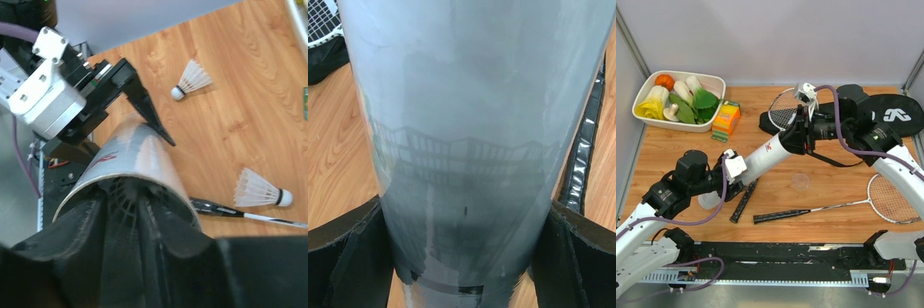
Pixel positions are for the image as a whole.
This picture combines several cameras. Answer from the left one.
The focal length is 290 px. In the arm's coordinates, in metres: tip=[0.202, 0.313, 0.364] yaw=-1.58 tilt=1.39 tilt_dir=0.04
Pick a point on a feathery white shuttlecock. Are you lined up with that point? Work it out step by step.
Feathery white shuttlecock: at (261, 189)
Going straight down, the gripper lands at: (113, 192)
Error right in the picture ≈ 0.127 m
Error up in the picture ≈ 0.107 m
Picture right, in the arm's axes = (cos(yaw), sin(yaw)) = (cos(-1.58), sin(-1.58)) = (-0.009, -1.000)
Picture up, in the arm's axes = (-sin(yaw), cos(yaw)) = (1.000, -0.009)
Move = error right × picture right + error up × picture up = 0.127 × (-0.009, -1.000) + 0.107 × (1.000, -0.009) = (0.106, -0.128) m
New position = tip + move = (0.202, 0.313) + (0.106, -0.128) = (0.308, 0.185) m
Distance to move = √(0.106² + (-0.128)²) = 0.166 m
Lined up (within 0.02 m)? 0.166 ≥ 0.02, so no
